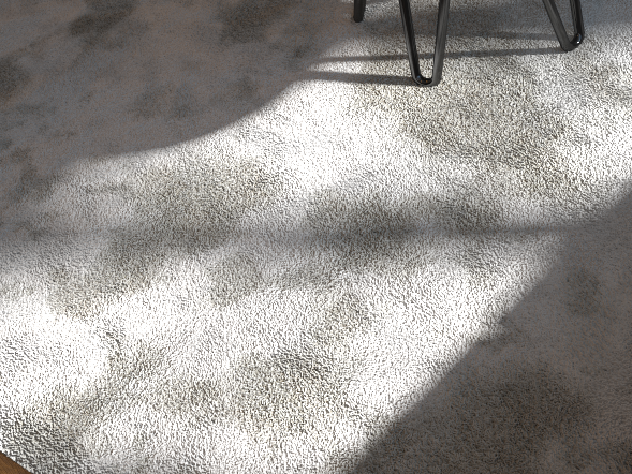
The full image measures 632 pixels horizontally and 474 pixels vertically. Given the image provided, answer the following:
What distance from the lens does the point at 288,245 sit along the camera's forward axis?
5.48 ft

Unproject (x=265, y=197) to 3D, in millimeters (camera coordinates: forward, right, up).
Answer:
(1768, -93, 72)

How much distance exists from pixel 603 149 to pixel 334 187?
1.59ft

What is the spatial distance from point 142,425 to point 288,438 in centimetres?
24

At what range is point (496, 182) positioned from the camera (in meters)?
1.66

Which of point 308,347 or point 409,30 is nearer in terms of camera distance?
point 308,347

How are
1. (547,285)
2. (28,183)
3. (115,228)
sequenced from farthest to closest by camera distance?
(28,183)
(115,228)
(547,285)

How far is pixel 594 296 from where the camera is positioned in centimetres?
145

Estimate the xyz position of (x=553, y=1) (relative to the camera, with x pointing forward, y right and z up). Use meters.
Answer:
(1.79, 0.45, 0.44)

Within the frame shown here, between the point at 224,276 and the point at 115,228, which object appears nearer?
the point at 224,276

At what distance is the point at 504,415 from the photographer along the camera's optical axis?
4.41 ft

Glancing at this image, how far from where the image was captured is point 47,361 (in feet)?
5.29

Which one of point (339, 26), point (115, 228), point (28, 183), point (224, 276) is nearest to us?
point (224, 276)

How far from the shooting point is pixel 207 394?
149 cm

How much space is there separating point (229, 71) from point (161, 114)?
0.58 feet

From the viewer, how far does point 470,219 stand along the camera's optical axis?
1619 millimetres

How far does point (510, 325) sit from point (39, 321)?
82cm

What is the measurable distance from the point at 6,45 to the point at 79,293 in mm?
905

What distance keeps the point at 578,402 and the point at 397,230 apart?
18.1 inches

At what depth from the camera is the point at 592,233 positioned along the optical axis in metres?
1.53

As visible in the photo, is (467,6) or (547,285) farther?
(467,6)

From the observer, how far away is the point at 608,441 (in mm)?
1281

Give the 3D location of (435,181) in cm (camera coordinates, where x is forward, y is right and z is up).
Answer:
(170, 21, 10)
